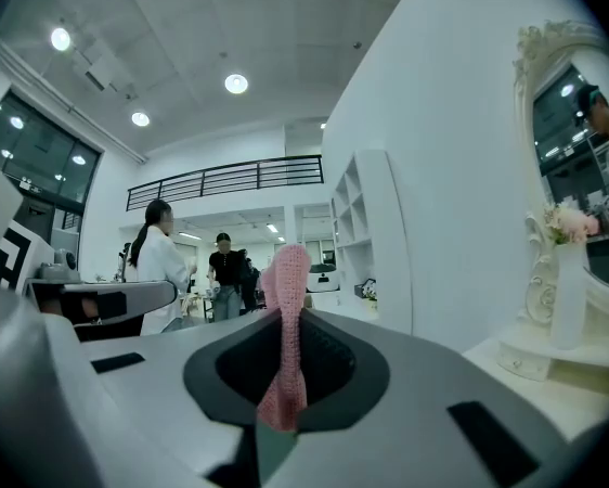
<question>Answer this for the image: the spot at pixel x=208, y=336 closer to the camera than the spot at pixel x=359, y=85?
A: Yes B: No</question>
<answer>A</answer>
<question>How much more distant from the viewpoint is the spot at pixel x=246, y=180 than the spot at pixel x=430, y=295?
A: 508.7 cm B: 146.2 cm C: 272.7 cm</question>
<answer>C</answer>
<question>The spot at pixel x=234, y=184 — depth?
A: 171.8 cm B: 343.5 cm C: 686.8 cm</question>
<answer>B</answer>
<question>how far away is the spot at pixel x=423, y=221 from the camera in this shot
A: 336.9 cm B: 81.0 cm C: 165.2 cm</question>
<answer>B</answer>
